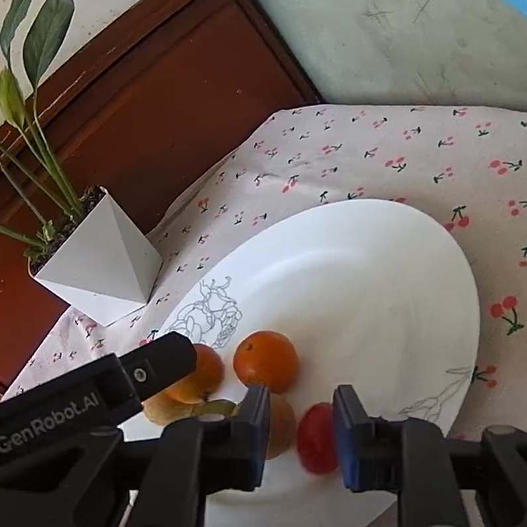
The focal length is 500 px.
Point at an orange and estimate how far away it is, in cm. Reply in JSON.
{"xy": [267, 359], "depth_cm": 22.1}
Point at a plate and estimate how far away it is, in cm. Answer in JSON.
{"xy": [370, 290], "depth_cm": 24.1}
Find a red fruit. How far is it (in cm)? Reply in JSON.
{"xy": [315, 446], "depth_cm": 18.8}
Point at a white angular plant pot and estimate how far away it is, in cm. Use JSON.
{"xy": [105, 269], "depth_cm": 35.9}
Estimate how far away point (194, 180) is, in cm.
47.2
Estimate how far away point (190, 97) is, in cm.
44.0
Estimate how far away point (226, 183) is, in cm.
44.0
